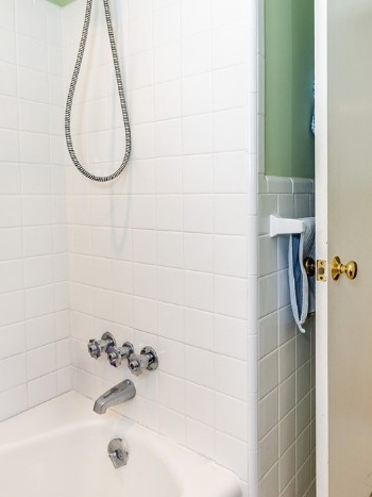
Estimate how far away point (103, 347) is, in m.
1.218
